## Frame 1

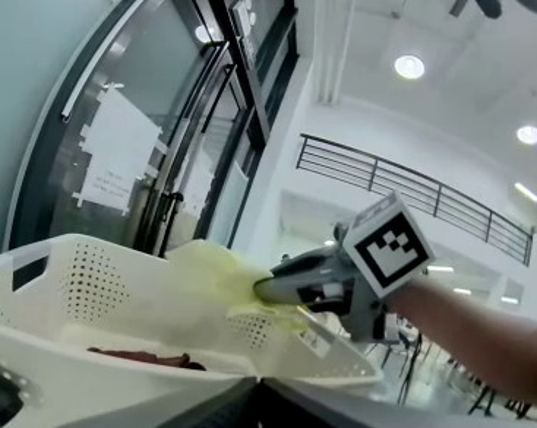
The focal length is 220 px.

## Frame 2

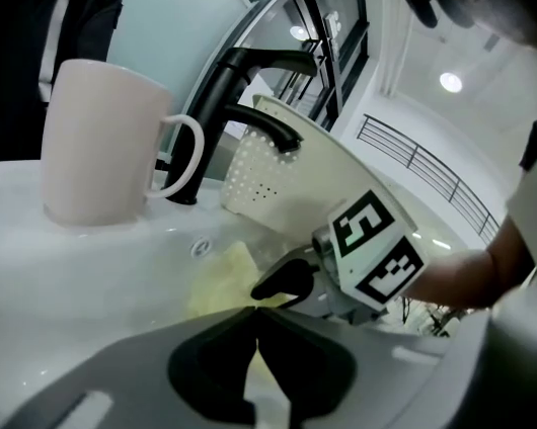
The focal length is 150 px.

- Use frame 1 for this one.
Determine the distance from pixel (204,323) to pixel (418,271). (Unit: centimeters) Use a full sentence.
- Going straight from pixel (204,323) to pixel (418,271) covers 31.3 cm.
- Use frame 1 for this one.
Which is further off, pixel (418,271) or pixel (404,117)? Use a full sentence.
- Comparing pixel (418,271) with pixel (404,117), the object at greater depth is pixel (404,117).
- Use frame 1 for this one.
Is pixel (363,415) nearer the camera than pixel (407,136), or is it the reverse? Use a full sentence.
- Out of pixel (363,415) and pixel (407,136), closest to the camera is pixel (363,415).
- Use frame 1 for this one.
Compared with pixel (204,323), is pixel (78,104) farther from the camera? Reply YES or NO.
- YES
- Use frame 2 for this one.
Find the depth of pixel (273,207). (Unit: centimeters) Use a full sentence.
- The camera's distance to pixel (273,207) comes out to 20.0 cm.
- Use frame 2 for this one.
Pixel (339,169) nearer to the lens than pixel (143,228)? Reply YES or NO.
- NO
